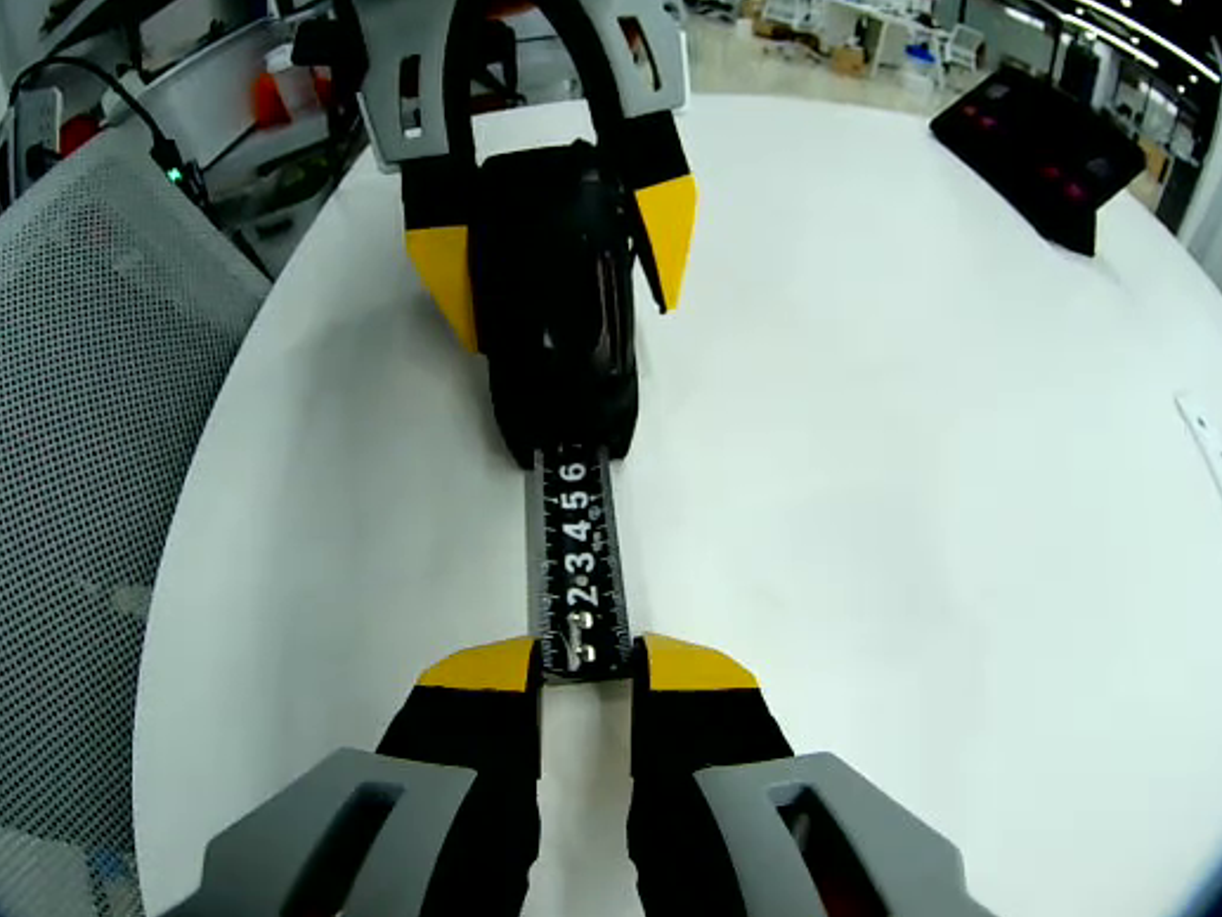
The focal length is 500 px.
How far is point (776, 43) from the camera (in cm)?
334.3
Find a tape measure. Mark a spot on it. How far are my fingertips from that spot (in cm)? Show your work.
Where the fingertips would meet: pixel (603, 617), depth ≈ 12.5 cm
Tape measure: pixel (573, 540), depth ≈ 13.8 cm
Ahead = object depth − fingertip depth = 13.8 − 12.5 = 1.3 cm
Right of the fingertips ≈ -0.8 cm
Down from the fingertips ≈ -1.9 cm
Straight-line distance = √(ahead² + right² + down²) = √(1.3² + (-0.8)² + (-1.9)²) = 2.4 cm
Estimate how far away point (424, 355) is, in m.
0.218
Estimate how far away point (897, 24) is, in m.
2.675
